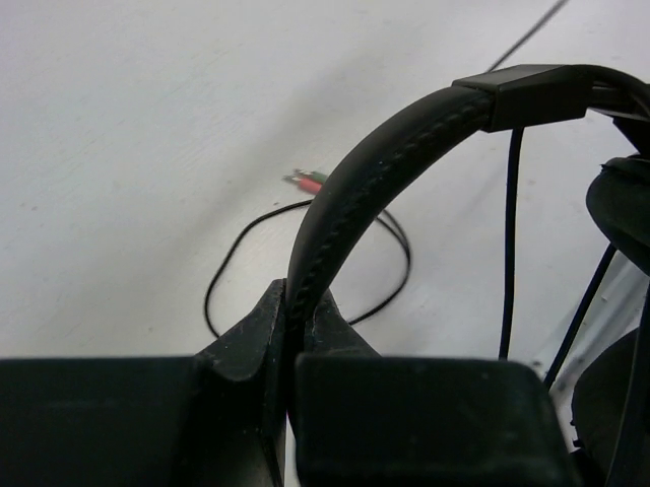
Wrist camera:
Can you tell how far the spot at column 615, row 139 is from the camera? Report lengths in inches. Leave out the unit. 15.8
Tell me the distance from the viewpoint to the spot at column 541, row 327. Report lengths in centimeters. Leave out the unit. 35.6
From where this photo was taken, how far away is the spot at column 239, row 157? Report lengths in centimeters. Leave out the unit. 33.8
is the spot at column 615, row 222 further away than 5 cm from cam yes
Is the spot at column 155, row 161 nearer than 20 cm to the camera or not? no
